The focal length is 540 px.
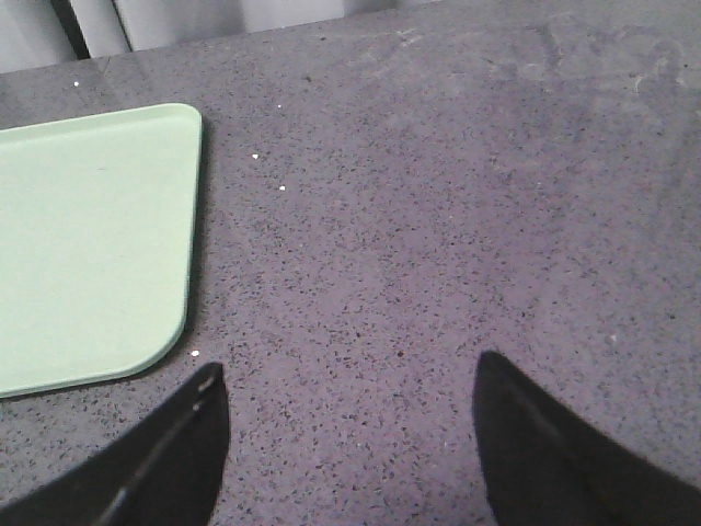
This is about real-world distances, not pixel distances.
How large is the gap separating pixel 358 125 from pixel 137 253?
20.0 centimetres

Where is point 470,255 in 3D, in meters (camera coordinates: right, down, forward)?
(0.077, 0.003, 0.338)

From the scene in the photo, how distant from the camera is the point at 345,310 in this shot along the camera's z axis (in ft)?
1.051

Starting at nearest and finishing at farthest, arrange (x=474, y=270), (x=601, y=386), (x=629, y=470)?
(x=629, y=470) < (x=601, y=386) < (x=474, y=270)

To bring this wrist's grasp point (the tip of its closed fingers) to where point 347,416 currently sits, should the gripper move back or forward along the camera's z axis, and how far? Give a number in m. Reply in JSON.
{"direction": "forward", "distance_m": 0.160}

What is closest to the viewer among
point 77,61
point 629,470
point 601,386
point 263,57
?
point 629,470

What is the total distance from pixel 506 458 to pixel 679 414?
0.214m

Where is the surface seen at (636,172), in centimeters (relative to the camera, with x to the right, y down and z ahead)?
(19.8, -5.3, 37.2)

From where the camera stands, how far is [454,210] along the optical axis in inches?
14.43

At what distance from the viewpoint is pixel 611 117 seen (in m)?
0.415

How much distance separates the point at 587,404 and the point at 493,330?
0.193 feet

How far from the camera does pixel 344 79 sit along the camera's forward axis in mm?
496

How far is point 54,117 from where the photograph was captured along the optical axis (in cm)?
50.3

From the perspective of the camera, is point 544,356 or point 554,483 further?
point 544,356

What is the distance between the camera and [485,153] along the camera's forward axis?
40.3cm

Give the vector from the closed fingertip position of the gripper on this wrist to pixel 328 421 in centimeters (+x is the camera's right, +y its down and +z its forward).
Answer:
(-1.3, 5.5, 15.9)

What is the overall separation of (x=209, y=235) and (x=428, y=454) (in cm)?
20.9

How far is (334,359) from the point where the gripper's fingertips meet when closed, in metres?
0.185

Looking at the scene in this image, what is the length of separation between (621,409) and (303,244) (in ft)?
0.673

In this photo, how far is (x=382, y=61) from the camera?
1.668 feet

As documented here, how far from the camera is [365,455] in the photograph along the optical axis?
0.861 ft

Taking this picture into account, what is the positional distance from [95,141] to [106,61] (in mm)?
153

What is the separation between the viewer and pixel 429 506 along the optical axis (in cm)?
24.4

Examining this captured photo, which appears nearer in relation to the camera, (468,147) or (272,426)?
(272,426)

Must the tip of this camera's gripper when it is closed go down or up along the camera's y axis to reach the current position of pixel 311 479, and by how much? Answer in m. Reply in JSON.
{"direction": "down", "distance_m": 0.077}

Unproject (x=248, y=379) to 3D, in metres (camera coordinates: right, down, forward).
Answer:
(-0.054, 0.071, 0.296)

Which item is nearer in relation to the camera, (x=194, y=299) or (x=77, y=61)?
(x=194, y=299)
